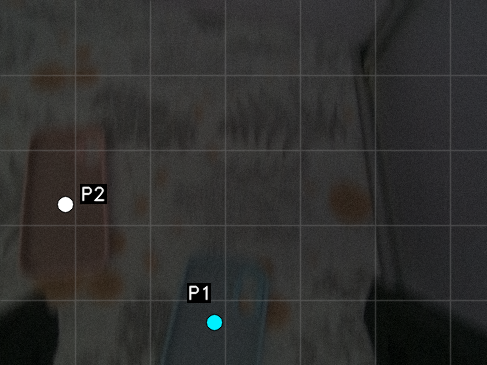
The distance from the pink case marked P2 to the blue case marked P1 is 17.6 cm.
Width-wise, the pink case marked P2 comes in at 7.9 cm.
